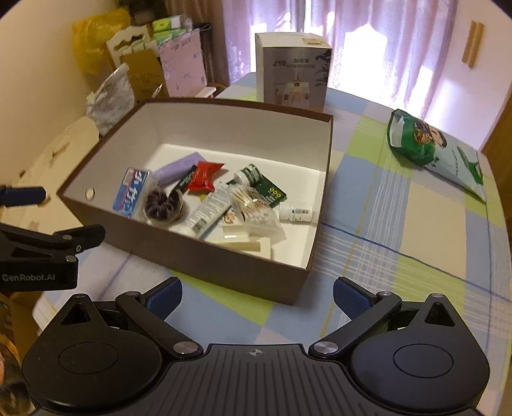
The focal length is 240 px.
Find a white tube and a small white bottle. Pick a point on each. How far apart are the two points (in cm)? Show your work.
White tube: pixel (216, 204), depth ~ 35.4 cm
Small white bottle: pixel (292, 211), depth ~ 33.2 cm
Offset in the image plane ~ 11.1 cm
Depth offset = 35.4 - 33.2 = 2.2 cm
Distance = sqrt(offset in the image plane**2 + depth offset**2) = sqrt(11.1**2 + 2.2**2) = 11.3 cm
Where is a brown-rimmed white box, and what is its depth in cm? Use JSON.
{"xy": [287, 142], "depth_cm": 37.7}
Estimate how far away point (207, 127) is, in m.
0.397
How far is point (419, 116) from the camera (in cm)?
112.2
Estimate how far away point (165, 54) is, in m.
0.862
